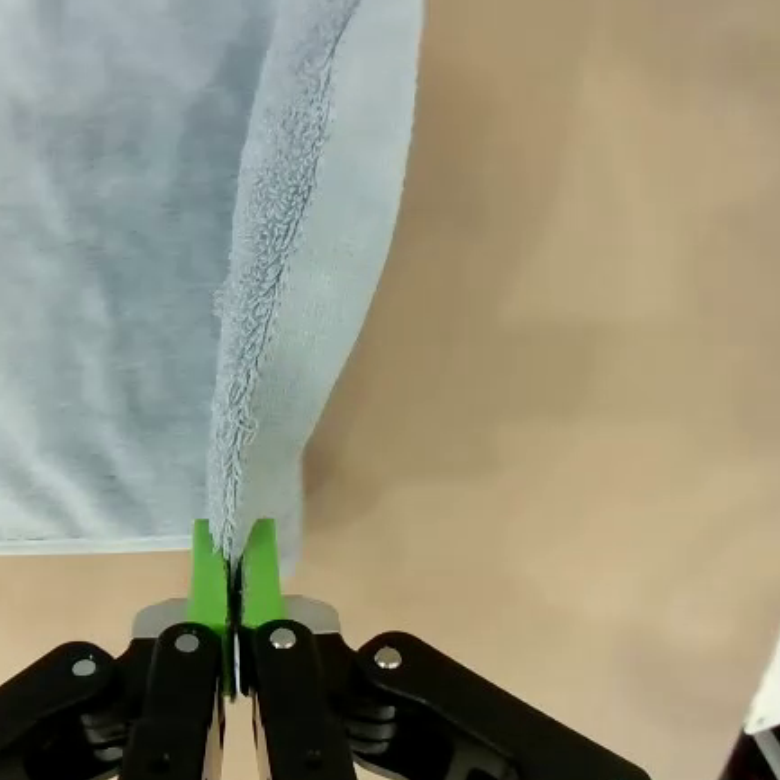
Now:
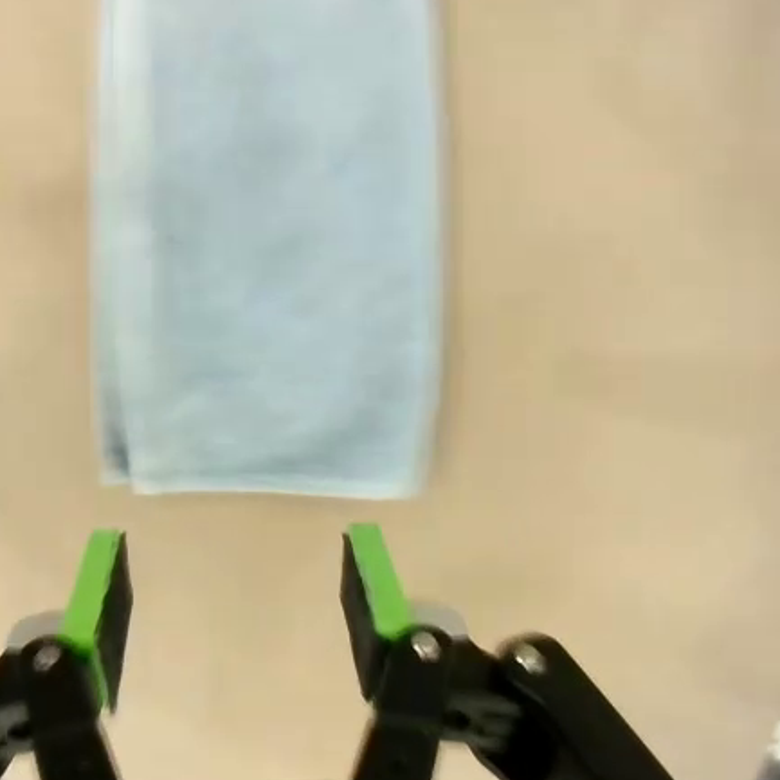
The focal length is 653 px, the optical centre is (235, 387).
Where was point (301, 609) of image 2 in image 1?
hidden
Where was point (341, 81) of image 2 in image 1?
out of view
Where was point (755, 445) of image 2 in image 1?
[665, 457]
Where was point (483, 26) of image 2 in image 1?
out of view
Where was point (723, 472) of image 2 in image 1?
[615, 499]
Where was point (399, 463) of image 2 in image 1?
[133, 529]
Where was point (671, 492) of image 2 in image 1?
[534, 534]
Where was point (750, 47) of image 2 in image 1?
out of view
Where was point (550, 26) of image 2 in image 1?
out of view
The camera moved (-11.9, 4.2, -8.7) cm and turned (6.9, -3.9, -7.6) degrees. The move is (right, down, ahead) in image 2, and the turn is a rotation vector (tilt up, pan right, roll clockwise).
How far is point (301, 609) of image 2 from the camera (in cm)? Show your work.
Match in image 1: hidden, so can't triangulate
Depth by eye ≈ 36.4 cm
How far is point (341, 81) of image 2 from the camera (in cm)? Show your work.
Match in image 1: out of view, so can't triangulate
Depth by eye ≈ 30.6 cm
